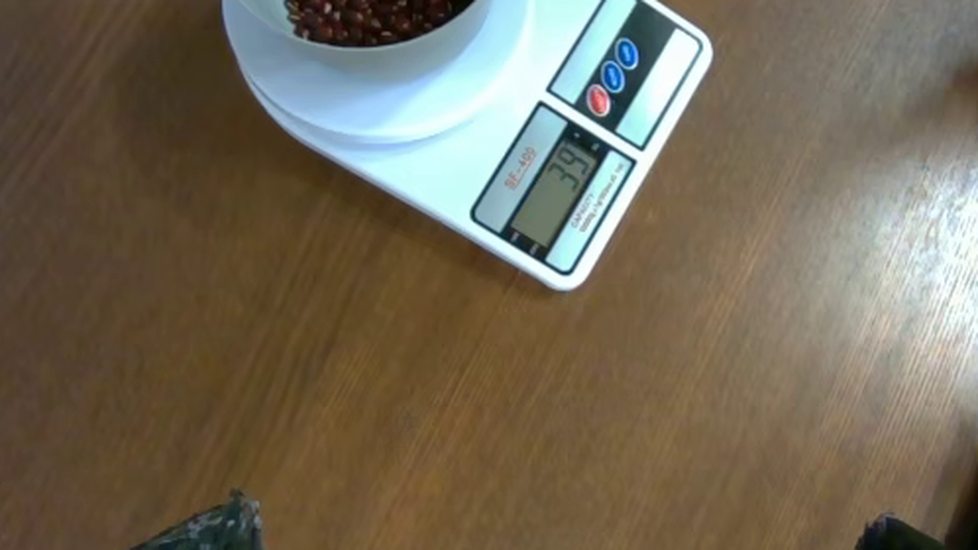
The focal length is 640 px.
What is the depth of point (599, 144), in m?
0.311
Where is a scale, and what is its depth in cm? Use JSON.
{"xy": [509, 132], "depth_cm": 30.4}
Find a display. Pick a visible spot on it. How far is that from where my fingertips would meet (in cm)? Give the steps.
Where the fingertips would meet: at (562, 547), depth: about 9.5 cm
Display: at (564, 175), depth: about 30.7 cm
Ahead = object depth - fingertip depth = 30.7 - 9.5 = 21.2 cm
Right of the fingertips: about -0.1 cm
Down from the fingertips: about -10.4 cm
Distance = sqrt(ahead^2 + right^2 + down^2) = sqrt(21.2^2 + (-0.1)^2 + (-10.4)^2) = 23.6 cm
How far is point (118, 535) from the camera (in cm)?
29.1
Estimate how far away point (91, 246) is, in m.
0.309
